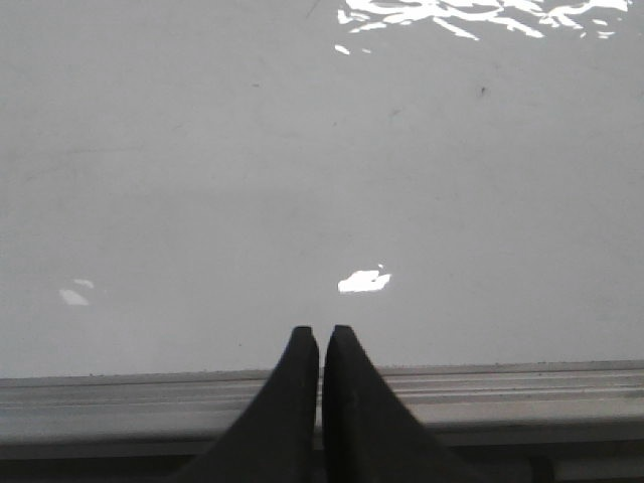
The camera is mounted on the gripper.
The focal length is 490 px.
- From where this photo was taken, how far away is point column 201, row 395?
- The depth is 166 mm.
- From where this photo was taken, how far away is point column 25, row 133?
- The depth is 170 mm.
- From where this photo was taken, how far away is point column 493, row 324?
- The depth is 169 mm.
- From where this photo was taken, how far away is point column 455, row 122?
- The depth is 173 mm.
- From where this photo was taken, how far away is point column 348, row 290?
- The depth is 169 mm.
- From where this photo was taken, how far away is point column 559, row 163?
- The depth is 172 mm.
